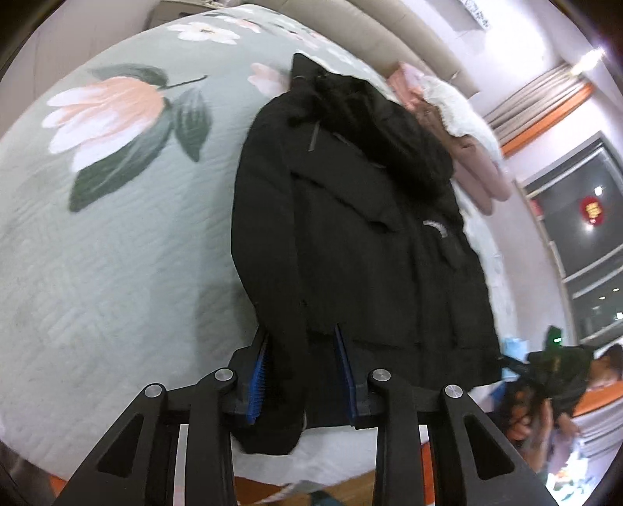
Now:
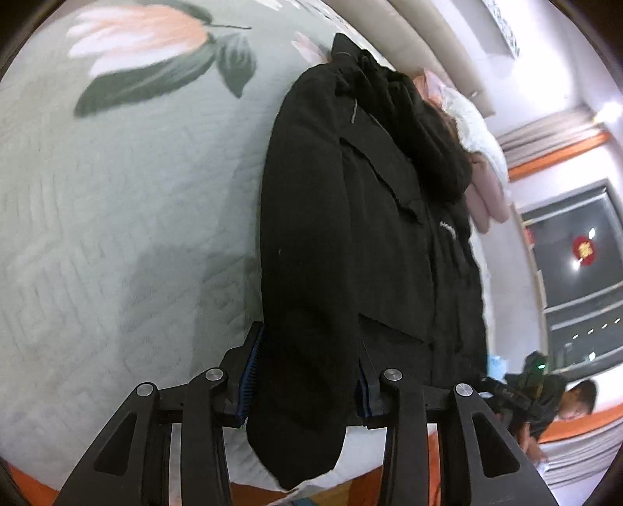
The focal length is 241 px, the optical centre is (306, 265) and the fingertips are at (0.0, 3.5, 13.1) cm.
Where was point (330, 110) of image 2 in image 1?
[281, 153]
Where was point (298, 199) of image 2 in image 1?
[251, 252]
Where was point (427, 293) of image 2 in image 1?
[407, 299]
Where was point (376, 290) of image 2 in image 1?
[340, 308]
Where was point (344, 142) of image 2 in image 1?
[300, 177]
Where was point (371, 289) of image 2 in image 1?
[334, 308]
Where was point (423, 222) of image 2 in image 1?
[398, 229]
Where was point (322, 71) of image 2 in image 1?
[273, 110]
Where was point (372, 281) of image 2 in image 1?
[335, 301]
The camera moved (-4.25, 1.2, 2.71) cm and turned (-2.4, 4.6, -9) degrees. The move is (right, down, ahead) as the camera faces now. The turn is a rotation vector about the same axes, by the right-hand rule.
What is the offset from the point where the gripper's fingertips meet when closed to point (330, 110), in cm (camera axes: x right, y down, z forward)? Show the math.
Same point in image 1: (281, 153)
Lens distortion: too large to triangulate
Depth by eye ~ 15.1 cm
Right of the camera ~ 1.7 cm
Down from the camera ~ -11.5 cm
From the fingertips = (right, down, depth) - fingertips = (1.7, -11.5, 15.1) - (0.0, 3.5, 13.1) = (1.7, -15.0, 2.0) cm
Between the fingers? no
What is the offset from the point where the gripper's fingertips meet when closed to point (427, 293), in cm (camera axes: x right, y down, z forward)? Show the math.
Same point in image 1: (407, 299)
Lens distortion: too large to triangulate
Depth by eye ~ 22.5 cm
Right of the camera ~ 12.5 cm
Down from the camera ~ 2.8 cm
From the fingertips = (right, down, depth) - fingertips = (12.5, 2.8, 22.5) - (0.0, 3.5, 13.1) = (12.5, -0.7, 9.4) cm
Between the fingers? no
